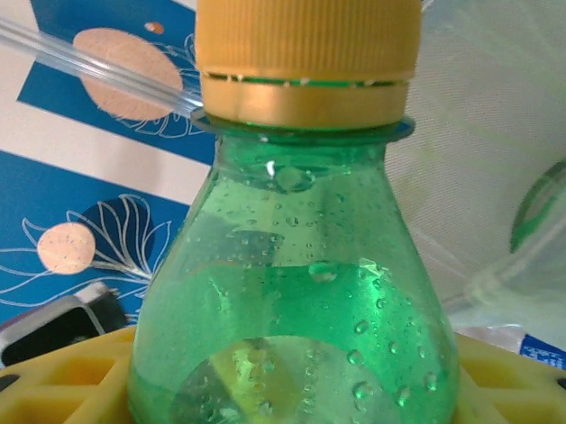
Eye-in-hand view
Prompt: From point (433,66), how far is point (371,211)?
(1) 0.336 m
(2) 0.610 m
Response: 1

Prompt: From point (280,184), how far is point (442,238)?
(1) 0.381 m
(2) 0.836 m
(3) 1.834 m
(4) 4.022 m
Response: 1

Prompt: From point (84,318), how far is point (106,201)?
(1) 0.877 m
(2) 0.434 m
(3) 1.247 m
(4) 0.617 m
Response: 4

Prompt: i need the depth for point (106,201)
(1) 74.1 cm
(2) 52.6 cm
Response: 1

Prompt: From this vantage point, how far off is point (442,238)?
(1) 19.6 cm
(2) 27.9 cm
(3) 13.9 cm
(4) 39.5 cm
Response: 4

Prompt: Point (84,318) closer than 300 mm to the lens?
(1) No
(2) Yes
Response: 2

